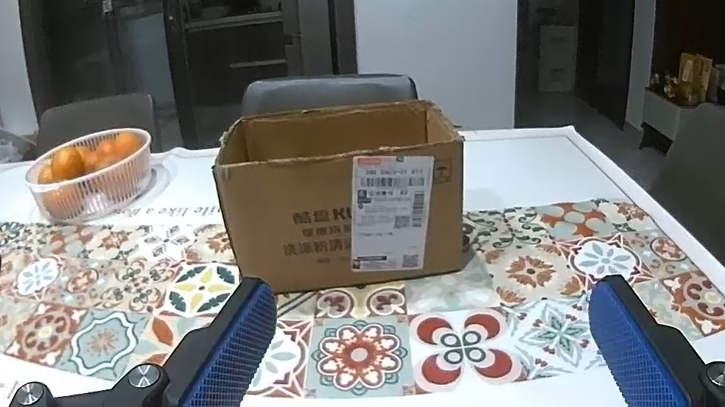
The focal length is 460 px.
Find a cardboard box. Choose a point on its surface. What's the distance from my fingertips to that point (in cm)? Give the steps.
Where the fingertips would meet: at (434, 280), depth ≈ 12.9 cm
Cardboard box: at (320, 191), depth ≈ 40.1 cm
Forward = object depth - fingertip depth = 40.1 - 12.9 = 27.2 cm
Right of the fingertips ≈ -10.1 cm
Down from the fingertips ≈ -0.3 cm
Distance = √(forward² + right² + down²) = √(27.2² + (-10.1)² + (-0.3)²) = 29.0 cm
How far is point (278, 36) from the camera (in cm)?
331.4
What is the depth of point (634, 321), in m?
0.090
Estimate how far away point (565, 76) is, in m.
3.662
